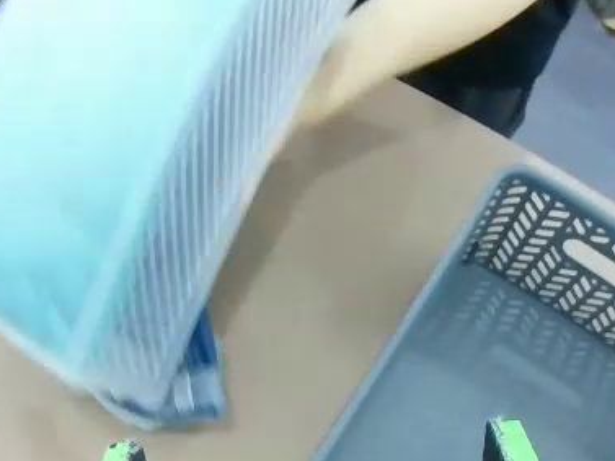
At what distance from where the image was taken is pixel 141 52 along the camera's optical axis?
0.30 metres

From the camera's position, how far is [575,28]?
81.04 inches

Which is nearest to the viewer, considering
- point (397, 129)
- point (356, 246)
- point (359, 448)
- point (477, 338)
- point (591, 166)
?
point (359, 448)

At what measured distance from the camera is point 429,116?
0.56 m

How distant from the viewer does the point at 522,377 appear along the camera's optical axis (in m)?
0.43

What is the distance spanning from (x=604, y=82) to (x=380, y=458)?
195.0cm

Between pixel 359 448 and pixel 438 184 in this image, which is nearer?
pixel 359 448

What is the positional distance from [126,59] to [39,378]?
0.25 meters

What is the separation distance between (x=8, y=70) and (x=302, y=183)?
26.8cm

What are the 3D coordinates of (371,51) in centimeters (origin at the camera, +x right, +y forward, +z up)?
(4.4, 41.4, 13.0)

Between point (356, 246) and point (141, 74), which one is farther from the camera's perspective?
point (356, 246)

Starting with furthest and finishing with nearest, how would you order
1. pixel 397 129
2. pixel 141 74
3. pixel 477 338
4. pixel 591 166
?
pixel 591 166 → pixel 397 129 → pixel 477 338 → pixel 141 74

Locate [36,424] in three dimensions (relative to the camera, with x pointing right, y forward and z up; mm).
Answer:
(-206, 397, -140)

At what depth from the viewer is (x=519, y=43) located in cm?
60.3

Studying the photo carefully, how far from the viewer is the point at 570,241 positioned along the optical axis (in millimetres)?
395

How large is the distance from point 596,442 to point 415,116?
0.34 meters

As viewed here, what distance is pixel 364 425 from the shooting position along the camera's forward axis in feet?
1.33

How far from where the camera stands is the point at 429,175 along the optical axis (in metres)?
0.52

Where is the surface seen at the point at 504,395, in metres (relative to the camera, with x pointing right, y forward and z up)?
(0.151, 0.423, -0.124)

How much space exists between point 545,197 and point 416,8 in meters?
0.16

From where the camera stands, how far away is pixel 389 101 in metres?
0.57

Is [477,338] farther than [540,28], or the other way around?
[540,28]

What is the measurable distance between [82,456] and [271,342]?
167 millimetres
